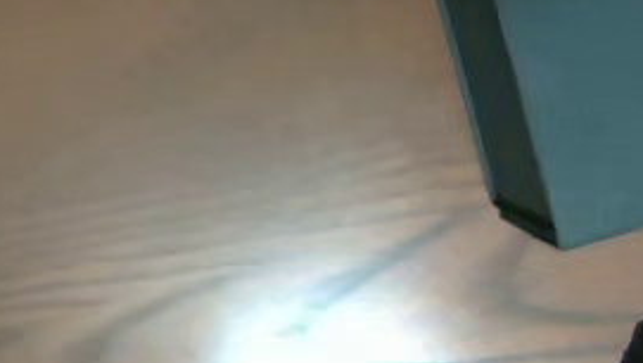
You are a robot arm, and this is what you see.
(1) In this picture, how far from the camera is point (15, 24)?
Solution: Approximately 13.4 in.
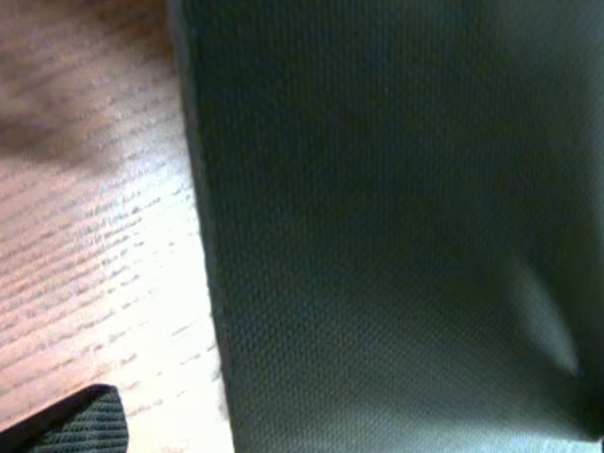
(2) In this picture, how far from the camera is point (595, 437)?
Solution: Approximately 3.7 in.
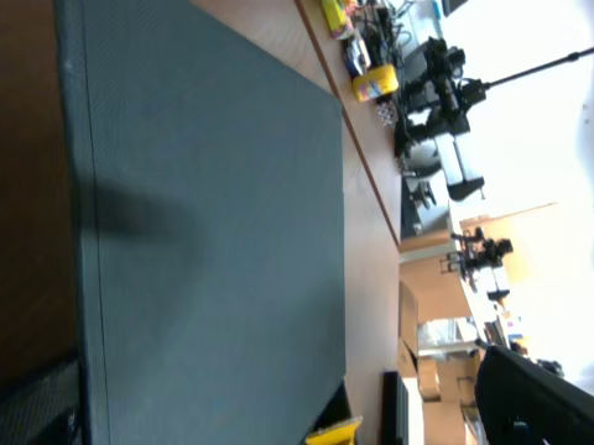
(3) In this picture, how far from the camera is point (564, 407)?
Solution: Approximately 2.6 in.
